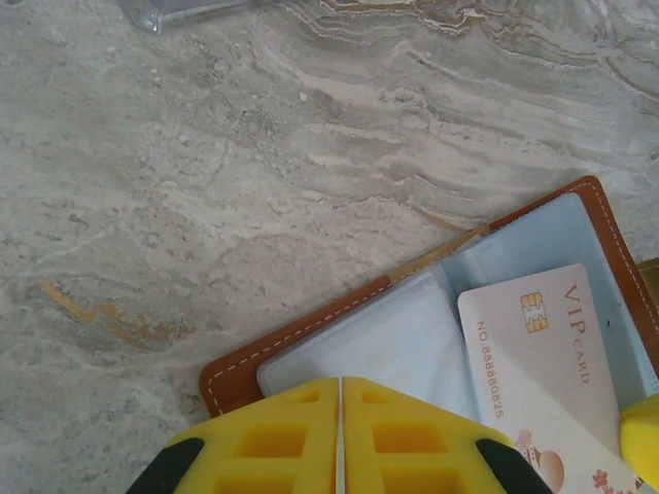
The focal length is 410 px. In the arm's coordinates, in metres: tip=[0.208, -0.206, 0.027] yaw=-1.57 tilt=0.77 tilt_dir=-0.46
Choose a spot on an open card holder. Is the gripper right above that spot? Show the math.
Open card holder: pixel (413, 329)
Spot straight below the gripper: (316, 391)
Offset right in the image ≈ 0.023 m
Offset up in the image ≈ 0.017 m
Image right, in the arm's axes = (cos(yaw), sin(yaw)) = (cos(-1.57), sin(-1.57)) = (0.001, -1.000)
Image up, in the arm's axes = (-sin(yaw), cos(yaw)) = (1.000, 0.001)
Move = offset right × image right + offset up × image up = 0.023 × (0.001, -1.000) + 0.017 × (1.000, 0.001) = (0.017, -0.023) m
New position = tip + move = (0.208, -0.206) + (0.017, -0.023) = (0.225, -0.229) m
Distance to move = √(0.017² + (-0.023)²) = 0.029 m
Lined up (within 0.02 m)? 0.029 ≥ 0.02, so no
